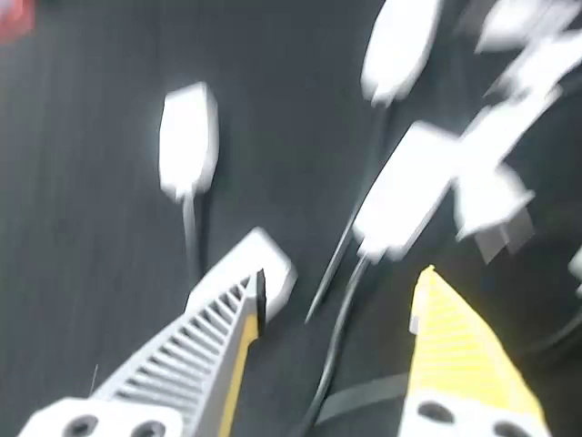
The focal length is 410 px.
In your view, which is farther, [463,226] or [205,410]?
[463,226]

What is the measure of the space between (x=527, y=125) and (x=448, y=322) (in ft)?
0.561

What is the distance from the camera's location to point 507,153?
0.738ft

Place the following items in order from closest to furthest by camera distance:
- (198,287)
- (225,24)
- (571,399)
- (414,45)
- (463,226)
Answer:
(571,399)
(463,226)
(198,287)
(414,45)
(225,24)

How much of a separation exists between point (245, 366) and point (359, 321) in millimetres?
62

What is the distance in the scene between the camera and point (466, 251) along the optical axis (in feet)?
0.682

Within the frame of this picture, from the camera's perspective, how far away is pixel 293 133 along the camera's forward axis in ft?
0.880

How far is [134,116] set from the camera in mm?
316

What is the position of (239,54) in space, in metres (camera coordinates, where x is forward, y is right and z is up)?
(0.314, -0.032, 0.120)

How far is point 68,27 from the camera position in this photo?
397 mm

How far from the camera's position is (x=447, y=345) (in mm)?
100

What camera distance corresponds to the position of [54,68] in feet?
1.223

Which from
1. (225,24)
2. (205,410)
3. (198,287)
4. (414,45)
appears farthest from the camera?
(225,24)

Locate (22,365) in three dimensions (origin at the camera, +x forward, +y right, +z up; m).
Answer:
(0.244, -0.153, -0.090)

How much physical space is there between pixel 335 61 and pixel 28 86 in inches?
10.92

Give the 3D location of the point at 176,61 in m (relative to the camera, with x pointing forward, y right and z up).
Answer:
(0.330, -0.083, 0.121)

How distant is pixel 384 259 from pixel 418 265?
0.67 inches

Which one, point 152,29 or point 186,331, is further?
point 152,29

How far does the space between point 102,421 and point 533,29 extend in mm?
296

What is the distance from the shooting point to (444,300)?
4.57 inches

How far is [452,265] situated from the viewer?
207mm

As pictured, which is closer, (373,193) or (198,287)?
(373,193)

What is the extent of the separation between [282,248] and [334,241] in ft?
0.097
